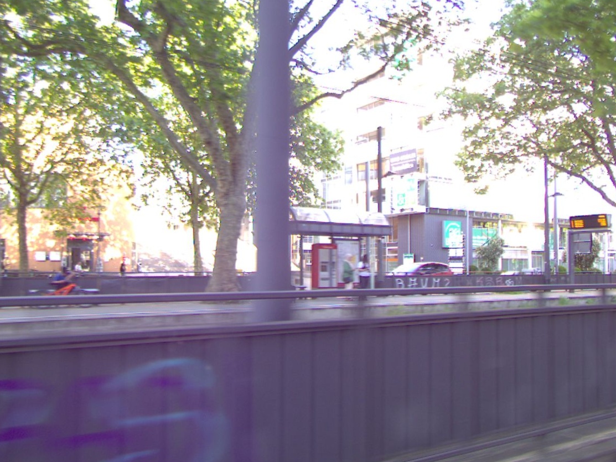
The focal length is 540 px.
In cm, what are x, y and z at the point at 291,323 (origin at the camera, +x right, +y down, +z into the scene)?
(-8, 42, 254)

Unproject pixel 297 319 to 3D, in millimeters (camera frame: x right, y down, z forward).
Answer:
(-57, 430, 2744)

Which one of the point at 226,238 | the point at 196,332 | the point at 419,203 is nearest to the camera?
the point at 196,332

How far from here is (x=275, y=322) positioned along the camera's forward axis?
250 centimetres

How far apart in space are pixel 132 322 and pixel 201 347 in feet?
10.2

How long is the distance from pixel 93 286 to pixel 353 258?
10.1 meters

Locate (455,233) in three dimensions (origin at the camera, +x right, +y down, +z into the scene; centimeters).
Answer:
(1248, 20, 4758)

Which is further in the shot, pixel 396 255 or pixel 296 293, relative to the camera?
pixel 396 255

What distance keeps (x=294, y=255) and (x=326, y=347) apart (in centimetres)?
709

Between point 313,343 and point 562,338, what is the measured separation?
650 centimetres

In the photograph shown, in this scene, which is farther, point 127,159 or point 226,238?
point 127,159

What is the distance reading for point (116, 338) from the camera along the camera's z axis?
1032 cm

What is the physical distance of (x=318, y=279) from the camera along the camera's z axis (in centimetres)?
1989

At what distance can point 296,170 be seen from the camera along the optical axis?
8.50 ft

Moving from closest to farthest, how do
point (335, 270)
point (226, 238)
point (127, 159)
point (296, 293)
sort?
point (296, 293) < point (226, 238) < point (335, 270) < point (127, 159)

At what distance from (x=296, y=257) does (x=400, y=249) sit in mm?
55595

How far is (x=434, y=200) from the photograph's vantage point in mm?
55971

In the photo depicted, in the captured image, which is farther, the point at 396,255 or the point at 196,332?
the point at 396,255

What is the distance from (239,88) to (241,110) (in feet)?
0.70

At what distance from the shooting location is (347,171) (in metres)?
70.5

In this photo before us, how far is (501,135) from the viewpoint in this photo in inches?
1180

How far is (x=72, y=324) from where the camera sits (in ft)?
35.3

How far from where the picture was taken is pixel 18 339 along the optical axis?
9.68 metres
